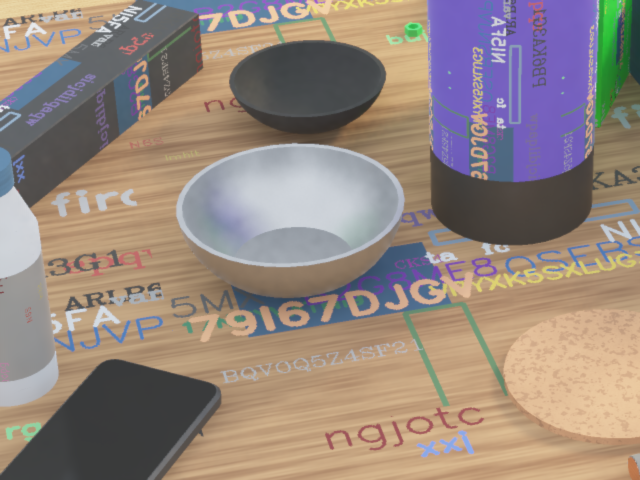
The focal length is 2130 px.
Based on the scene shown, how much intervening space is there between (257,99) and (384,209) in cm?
16.6

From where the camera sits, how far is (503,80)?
1.077 meters

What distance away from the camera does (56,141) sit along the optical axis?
118.9cm

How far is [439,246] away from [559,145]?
0.280ft

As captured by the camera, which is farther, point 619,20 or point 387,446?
point 619,20

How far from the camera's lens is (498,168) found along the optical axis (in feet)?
3.631

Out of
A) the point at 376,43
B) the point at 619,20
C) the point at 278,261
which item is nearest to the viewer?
the point at 278,261

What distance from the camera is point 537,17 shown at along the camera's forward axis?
105.8cm

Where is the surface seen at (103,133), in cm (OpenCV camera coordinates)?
(-12.5, -6.1, 122.9)

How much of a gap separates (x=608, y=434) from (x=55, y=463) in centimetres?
25.6

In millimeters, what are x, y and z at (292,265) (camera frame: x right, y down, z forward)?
(-14, 13, 1054)

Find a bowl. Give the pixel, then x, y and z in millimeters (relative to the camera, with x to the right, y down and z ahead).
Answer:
(291, 218), at (-15, -12, 1150)

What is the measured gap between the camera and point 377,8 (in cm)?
136.5

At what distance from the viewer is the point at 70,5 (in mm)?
2787

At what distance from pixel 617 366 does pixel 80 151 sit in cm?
35.1

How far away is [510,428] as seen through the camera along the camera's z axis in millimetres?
1004

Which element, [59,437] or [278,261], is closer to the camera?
[59,437]

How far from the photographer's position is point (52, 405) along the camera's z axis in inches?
40.71
